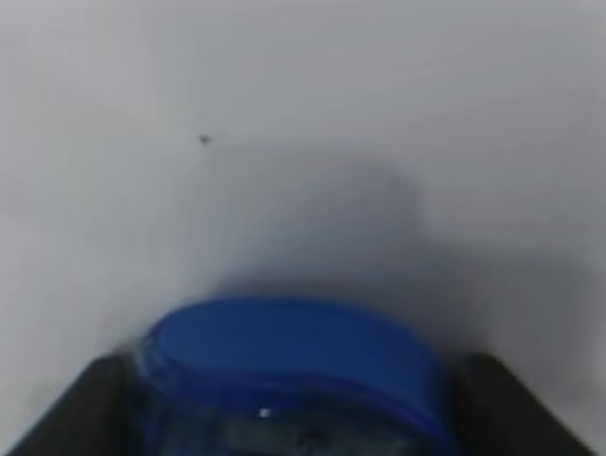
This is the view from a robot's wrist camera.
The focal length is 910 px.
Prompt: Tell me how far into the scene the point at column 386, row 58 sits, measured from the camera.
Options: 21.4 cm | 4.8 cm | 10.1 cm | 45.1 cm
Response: 10.1 cm

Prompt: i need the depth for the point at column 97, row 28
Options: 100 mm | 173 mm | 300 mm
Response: 100 mm

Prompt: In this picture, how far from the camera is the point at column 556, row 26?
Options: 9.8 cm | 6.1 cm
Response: 9.8 cm

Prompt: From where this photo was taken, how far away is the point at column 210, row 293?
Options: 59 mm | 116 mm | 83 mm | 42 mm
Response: 116 mm

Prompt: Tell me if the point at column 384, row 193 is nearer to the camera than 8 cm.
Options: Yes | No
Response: No

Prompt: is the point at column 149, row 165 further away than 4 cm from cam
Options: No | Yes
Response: Yes

